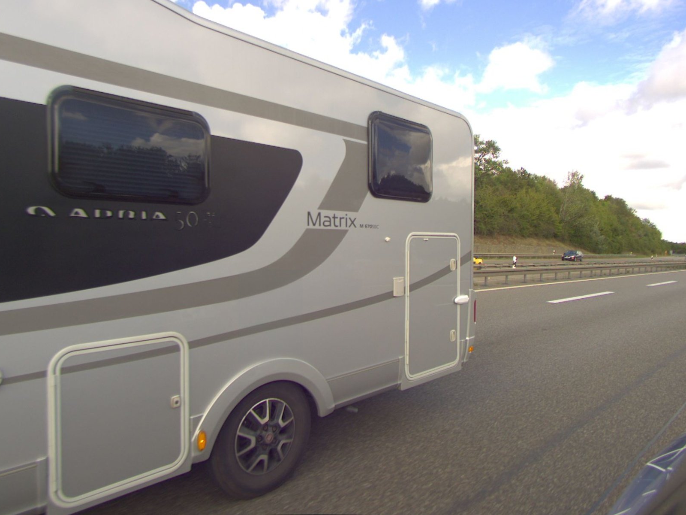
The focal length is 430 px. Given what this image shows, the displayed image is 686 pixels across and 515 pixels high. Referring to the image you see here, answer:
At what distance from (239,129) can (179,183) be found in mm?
520

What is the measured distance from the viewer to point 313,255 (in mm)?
2815

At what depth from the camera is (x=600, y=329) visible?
332 inches

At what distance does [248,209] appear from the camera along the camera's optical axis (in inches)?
96.2

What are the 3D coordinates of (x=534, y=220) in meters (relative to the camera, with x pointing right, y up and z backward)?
(30.12, 5.66, -69.18)

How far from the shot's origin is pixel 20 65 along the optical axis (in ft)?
5.38

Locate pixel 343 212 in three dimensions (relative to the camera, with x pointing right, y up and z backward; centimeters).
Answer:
(0, 30, -298)

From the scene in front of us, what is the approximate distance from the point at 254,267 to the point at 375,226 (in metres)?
1.12

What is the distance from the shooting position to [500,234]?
60941 mm

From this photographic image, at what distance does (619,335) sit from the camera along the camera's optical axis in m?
7.84

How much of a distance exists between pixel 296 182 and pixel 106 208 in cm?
113

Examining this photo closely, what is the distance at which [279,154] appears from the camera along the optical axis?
2641 mm

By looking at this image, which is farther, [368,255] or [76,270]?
[368,255]

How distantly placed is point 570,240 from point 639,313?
257ft

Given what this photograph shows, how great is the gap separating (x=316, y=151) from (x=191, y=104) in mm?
841

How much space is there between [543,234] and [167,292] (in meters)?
77.5

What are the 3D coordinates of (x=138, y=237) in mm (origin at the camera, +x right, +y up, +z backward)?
(-981, 94, -1982)

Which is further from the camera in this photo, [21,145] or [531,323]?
[531,323]

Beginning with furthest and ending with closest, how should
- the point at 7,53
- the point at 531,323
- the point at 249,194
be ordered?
1. the point at 531,323
2. the point at 249,194
3. the point at 7,53

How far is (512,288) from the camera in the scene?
17.4m

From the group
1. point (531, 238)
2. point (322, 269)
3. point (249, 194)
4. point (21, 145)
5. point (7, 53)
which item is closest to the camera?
point (7, 53)

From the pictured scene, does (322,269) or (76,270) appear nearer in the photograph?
(76,270)

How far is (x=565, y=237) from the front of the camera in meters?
79.3
